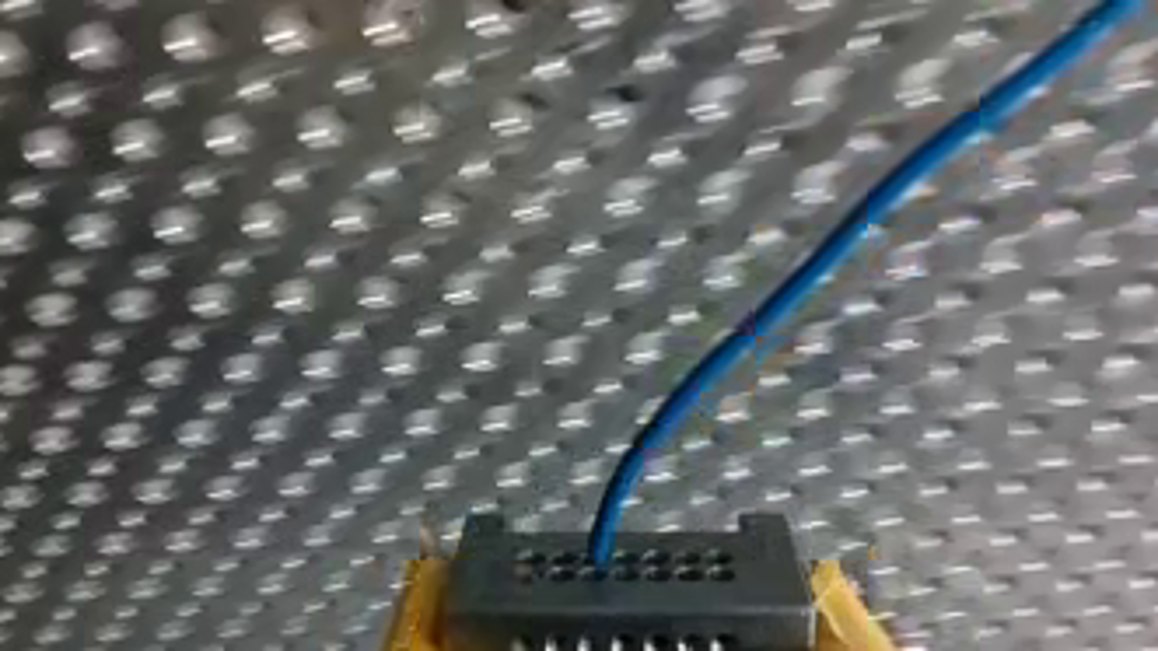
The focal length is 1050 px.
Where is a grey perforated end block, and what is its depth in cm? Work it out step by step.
Pixel: (701, 600)
Endpoints: (449, 591), (809, 591)
Size in the image = 809 - 449 = 360 px
Physical size: about 4.1 cm
Distance from the camera = focal length * physical size / size in the image = 1050 * 4.1 / 360 = 12.0 cm
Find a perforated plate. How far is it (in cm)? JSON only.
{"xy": [309, 257], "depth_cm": 23.9}
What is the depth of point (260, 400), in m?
0.268
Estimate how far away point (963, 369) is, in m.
0.253
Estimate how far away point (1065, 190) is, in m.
0.221
